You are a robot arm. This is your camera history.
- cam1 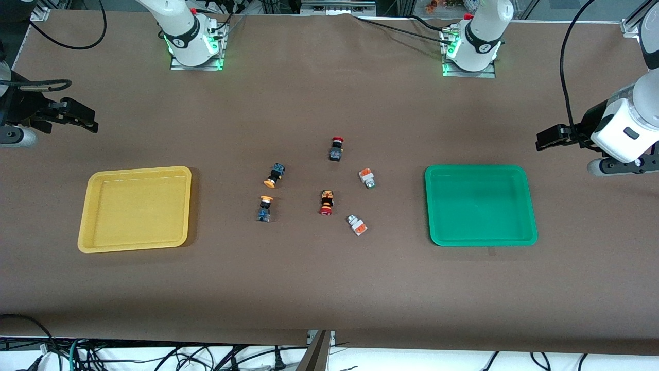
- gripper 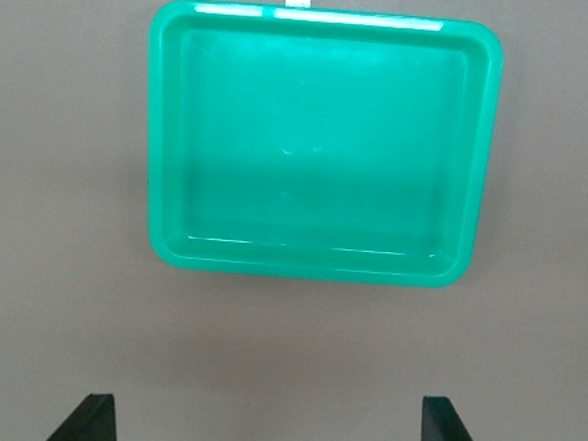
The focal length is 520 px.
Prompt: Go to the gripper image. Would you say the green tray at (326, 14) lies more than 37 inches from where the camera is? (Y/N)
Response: N

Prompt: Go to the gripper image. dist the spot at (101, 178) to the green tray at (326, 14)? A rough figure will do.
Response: That's roughly 11 inches.

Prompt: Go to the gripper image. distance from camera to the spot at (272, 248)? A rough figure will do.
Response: Approximately 22 inches.

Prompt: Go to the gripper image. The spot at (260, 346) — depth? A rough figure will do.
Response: The spot at (260, 346) sits about 23 inches away.

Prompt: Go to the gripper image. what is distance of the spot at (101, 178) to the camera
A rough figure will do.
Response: I'd estimate 22 inches.

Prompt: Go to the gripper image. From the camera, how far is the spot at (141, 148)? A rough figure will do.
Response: I'd say 21 inches.

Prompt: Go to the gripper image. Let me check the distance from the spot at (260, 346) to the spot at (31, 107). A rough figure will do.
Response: 14 inches or so.

